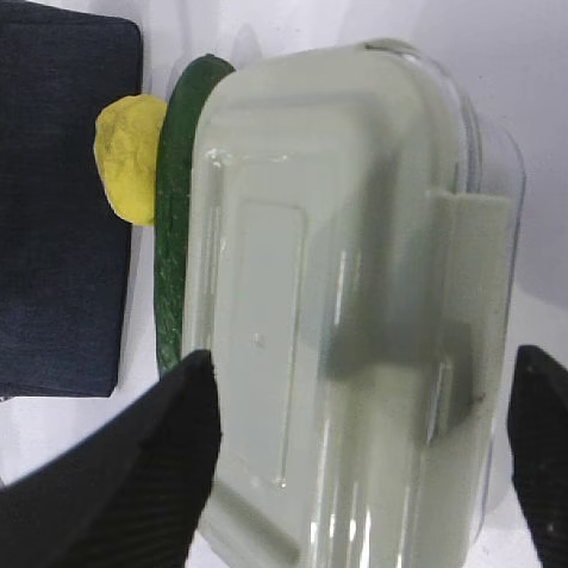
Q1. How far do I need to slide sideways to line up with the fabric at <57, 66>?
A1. Approximately 15.2 cm to the left.

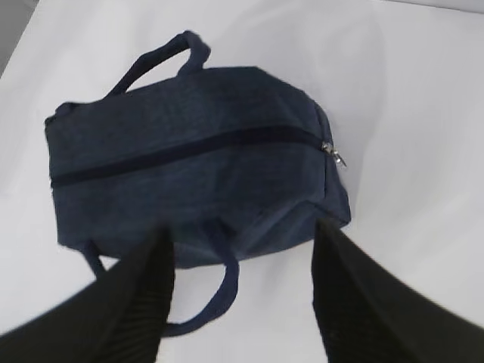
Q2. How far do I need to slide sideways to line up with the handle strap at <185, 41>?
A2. Approximately 4.0 cm to the left.

